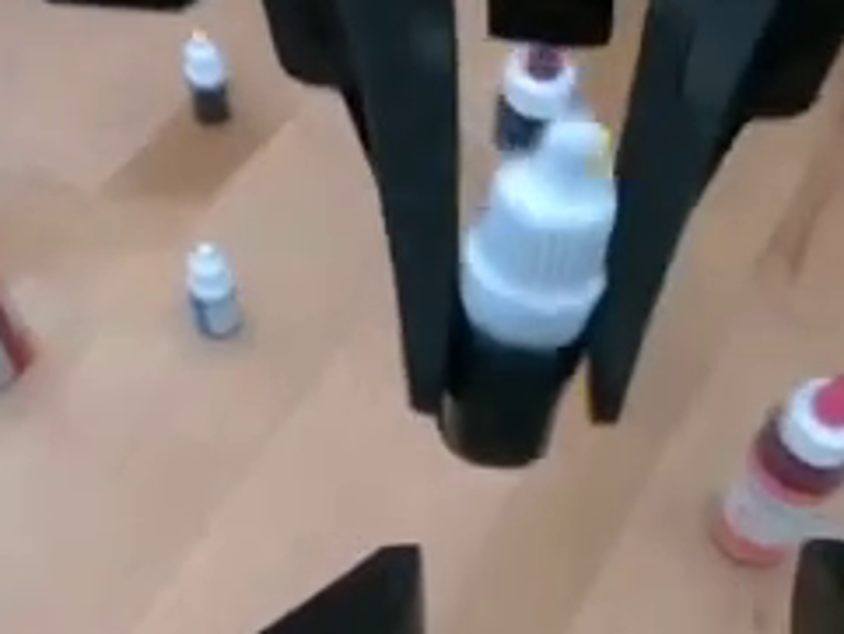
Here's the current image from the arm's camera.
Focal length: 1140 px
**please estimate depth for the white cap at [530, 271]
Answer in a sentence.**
The white cap at [530, 271] sits about 5.1 inches away.

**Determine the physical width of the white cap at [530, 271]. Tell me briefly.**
Close to 0.6 inches.

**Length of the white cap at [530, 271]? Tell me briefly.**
close to 1.0 inches

